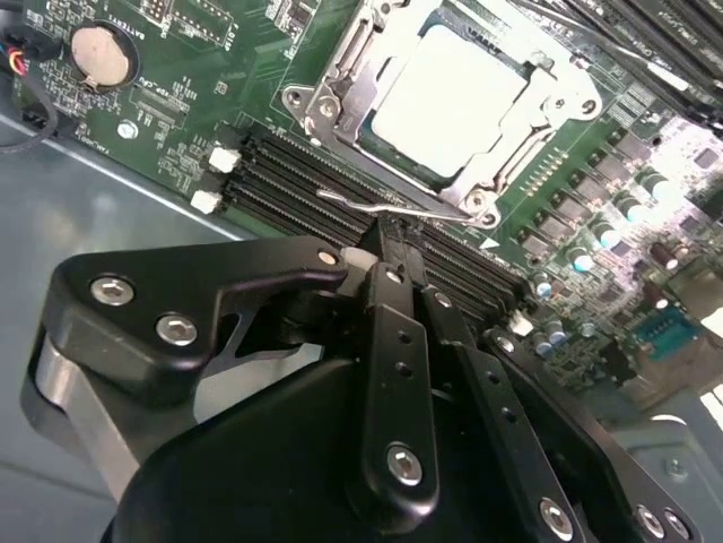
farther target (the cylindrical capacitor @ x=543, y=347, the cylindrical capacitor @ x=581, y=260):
the cylindrical capacitor @ x=543, y=347
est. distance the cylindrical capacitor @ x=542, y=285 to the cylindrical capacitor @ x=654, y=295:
5.2 centimeters
